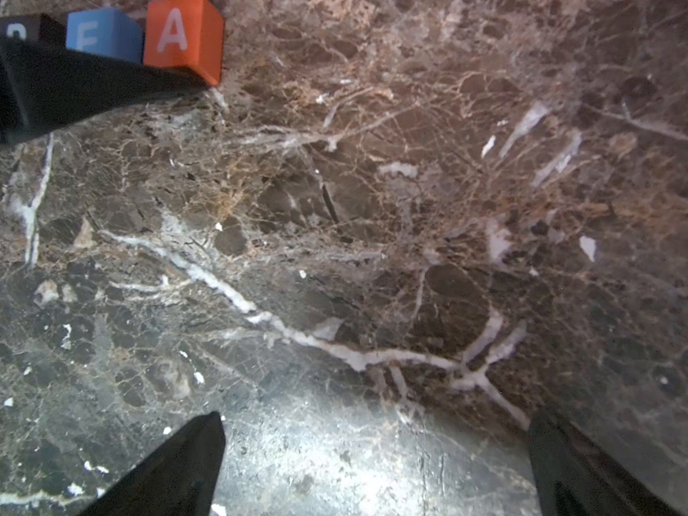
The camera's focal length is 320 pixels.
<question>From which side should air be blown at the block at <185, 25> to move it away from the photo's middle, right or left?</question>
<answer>Right</answer>
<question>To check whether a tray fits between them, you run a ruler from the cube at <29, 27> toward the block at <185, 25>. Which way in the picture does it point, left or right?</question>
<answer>Right</answer>
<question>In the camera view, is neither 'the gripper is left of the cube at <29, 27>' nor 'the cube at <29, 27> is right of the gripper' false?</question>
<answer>No</answer>
